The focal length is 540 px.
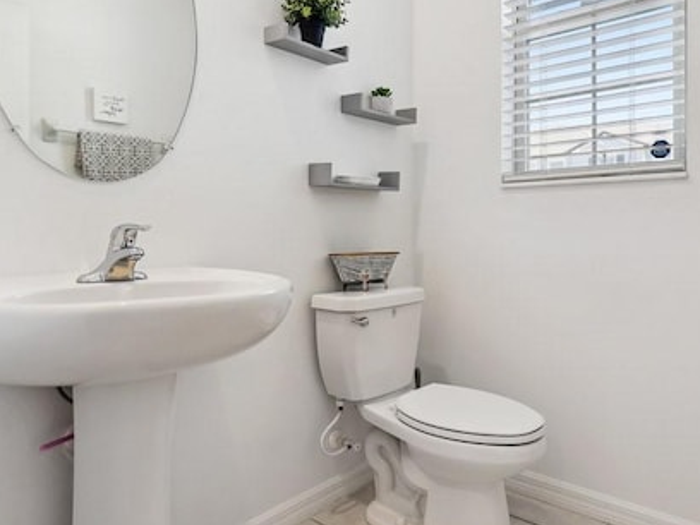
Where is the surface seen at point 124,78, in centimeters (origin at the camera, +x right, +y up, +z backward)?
(-56, 46, -137)

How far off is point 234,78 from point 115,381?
3.05 feet

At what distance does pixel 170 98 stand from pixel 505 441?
4.10 feet

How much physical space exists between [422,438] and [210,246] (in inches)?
31.3

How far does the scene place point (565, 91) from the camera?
5.87ft

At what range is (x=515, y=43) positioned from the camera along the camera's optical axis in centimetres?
190

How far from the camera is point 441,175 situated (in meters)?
2.12

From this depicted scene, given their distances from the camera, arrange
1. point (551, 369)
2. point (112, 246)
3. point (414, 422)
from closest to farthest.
1. point (112, 246)
2. point (414, 422)
3. point (551, 369)

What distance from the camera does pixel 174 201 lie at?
147 centimetres

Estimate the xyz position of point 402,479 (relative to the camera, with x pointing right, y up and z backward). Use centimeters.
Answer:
(18, -70, -181)

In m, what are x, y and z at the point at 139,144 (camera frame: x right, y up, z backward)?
(-0.53, 0.30, -1.40)

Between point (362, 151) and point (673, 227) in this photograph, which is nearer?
point (673, 227)

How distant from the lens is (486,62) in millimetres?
1956

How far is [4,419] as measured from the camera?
123 cm

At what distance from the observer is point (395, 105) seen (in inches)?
83.4

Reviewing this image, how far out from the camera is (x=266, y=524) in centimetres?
174

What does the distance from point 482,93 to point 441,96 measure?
186 mm

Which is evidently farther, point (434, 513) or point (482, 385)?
point (482, 385)

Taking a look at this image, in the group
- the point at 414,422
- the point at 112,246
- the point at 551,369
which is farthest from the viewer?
the point at 551,369

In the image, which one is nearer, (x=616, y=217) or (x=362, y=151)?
(x=616, y=217)

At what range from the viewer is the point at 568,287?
1.79 m

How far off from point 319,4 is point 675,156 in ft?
3.92

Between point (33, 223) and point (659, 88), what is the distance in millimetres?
1749
